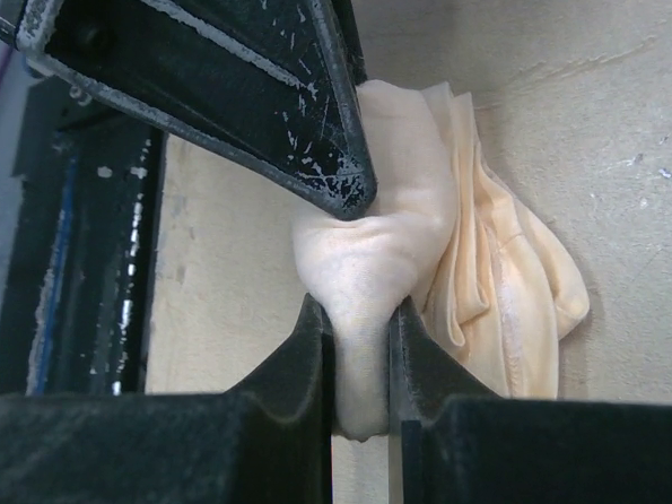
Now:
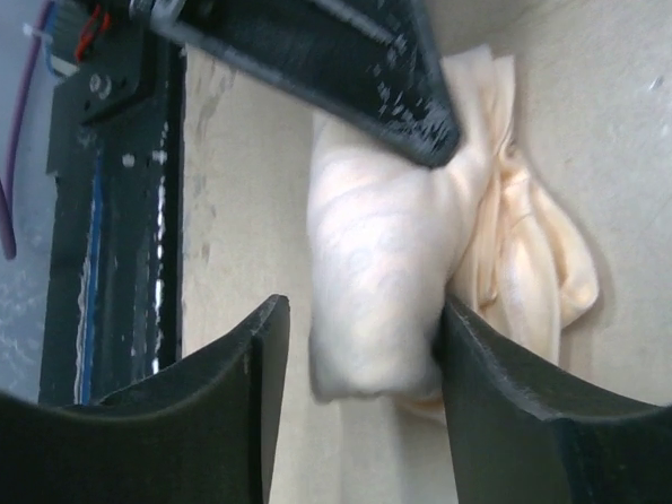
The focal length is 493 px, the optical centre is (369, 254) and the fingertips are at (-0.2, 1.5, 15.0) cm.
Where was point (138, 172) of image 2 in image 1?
[114, 185]
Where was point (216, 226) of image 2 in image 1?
[194, 249]
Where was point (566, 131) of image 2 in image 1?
[552, 193]
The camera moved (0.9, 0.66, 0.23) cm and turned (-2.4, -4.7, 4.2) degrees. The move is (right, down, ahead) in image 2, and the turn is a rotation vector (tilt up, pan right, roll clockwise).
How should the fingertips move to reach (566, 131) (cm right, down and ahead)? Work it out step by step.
In image 1: (552, 193)
Lens distortion: small
Corrected for the turn = (552, 193) rotated by (2.4, 4.7, -4.2) degrees = (595, 154)
Shift in x = 595 − 566 = 29 px
Pixels from centre = 595 − 369 = 226 px
Depth = (focal length × move right − pixels from centre × move ahead) ÷ shift = (493 × 0.9 − 226 × 0.23) ÷ 29 = (443.7 − 51.98) ÷ 29 = 391.72 ÷ 29 = 13.5 cm
Right of the camera = (x − centre x) × depth ÷ focal length = (566 − 369) × 13.5 ÷ 493 = 5.4 cm
Down from the camera = (y − centre y) × depth ÷ focal length = (131 − 254) × 13.5 ÷ 493 = -3.4 cm
From the fingertips = (right, down, depth) − fingertips = (5.4, -3.4, 13.5) − (-0.2, 1.5, 15.0) = (5.6, -4.9, -1.5) cm
Is that point where the fingertips would close? no
